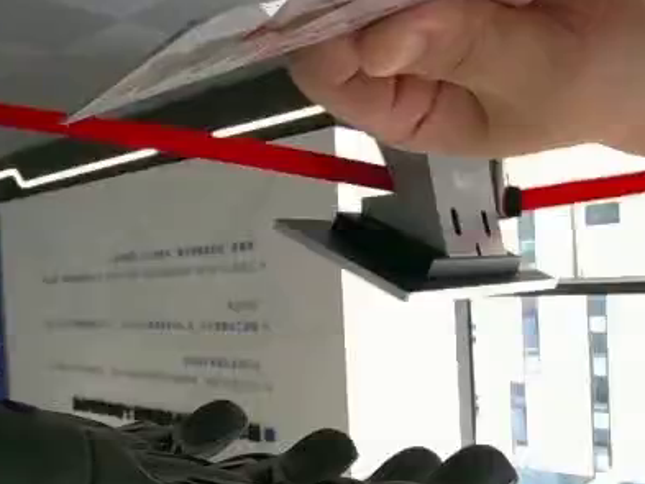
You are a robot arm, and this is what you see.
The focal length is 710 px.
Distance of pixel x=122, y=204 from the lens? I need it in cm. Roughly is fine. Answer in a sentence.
Pixel x=122, y=204 appears at a camera distance of 402 centimeters.

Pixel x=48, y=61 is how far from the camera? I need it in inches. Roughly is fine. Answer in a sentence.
The estimated depth of pixel x=48, y=61 from the camera is 119 inches.

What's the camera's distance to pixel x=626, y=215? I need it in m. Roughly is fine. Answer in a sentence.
The camera sees pixel x=626, y=215 at a depth of 3.27 meters.

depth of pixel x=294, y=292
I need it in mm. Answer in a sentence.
The range from the camera to pixel x=294, y=292 is 3212 millimeters.

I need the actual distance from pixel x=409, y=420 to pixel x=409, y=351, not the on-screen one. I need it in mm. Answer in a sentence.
As the crow flies, pixel x=409, y=420 to pixel x=409, y=351 is 323 millimeters.

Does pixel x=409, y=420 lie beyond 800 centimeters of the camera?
No

